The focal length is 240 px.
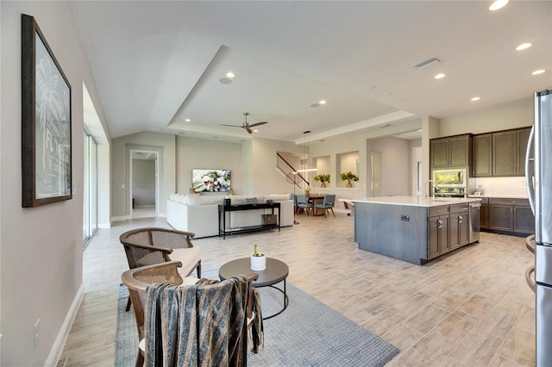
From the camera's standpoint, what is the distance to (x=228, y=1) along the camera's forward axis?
7.56ft

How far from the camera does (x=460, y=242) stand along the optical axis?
4.18 m

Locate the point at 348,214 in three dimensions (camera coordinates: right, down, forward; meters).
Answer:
(2.70, 1.18, 9.11)

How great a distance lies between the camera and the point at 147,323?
108 centimetres

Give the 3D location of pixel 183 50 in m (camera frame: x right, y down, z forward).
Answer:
(-1.25, -1.80, 3.27)

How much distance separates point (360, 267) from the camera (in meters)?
3.48

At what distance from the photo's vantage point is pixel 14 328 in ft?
3.66

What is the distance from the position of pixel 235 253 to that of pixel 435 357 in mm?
3103

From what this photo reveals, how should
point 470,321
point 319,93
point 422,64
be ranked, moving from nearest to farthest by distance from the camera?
point 470,321, point 422,64, point 319,93

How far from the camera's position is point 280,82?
473 cm

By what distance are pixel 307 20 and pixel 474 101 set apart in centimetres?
494

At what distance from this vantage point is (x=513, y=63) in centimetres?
373

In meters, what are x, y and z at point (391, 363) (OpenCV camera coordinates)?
(0.78, 1.22, 1.64)

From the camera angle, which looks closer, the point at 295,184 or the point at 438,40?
the point at 438,40

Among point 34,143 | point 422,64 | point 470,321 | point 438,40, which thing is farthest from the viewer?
point 422,64

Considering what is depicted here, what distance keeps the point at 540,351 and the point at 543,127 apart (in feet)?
4.47

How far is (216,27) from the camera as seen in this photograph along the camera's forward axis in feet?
9.00

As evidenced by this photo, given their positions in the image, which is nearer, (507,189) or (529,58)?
(529,58)

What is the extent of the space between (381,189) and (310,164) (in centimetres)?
331

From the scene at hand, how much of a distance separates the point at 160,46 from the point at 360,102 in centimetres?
466

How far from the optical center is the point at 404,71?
3.94 metres

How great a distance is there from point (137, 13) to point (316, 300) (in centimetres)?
335
